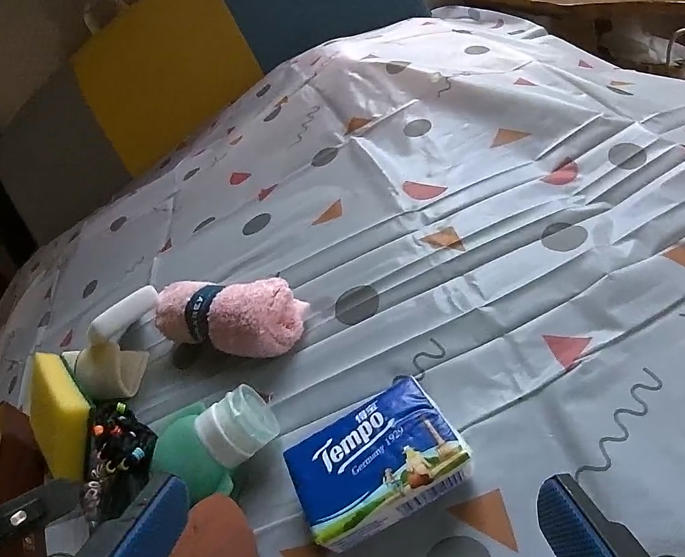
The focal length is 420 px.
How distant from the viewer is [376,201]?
0.338 m

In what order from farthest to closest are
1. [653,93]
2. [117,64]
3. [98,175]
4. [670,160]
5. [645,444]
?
[98,175] > [117,64] > [653,93] > [670,160] > [645,444]

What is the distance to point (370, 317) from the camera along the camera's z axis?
256 millimetres

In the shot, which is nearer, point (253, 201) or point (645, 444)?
point (645, 444)

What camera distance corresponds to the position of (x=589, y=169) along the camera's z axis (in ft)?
0.882

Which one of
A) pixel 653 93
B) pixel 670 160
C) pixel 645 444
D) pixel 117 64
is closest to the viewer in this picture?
pixel 645 444

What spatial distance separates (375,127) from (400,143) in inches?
1.90

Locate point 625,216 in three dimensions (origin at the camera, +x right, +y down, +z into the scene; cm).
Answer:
(18.2, -4.9, 22.8)

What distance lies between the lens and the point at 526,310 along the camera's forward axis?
21.5 cm

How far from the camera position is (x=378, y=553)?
15.5 cm

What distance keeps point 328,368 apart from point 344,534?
0.108 m

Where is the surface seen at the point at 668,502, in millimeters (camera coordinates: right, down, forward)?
(136, 86, 116)

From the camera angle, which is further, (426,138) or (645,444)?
(426,138)

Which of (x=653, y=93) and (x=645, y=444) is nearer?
(x=645, y=444)

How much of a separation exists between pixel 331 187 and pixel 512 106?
7.18 inches

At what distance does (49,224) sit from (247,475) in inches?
41.33

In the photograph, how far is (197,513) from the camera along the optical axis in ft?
0.556

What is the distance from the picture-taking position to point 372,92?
1.456 feet

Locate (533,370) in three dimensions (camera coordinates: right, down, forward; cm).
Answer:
(9.5, 4.3, 19.0)

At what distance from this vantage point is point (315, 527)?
14.8cm

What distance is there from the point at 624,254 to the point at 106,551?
0.898 ft

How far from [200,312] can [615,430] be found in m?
0.254

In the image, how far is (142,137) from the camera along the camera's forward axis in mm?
842
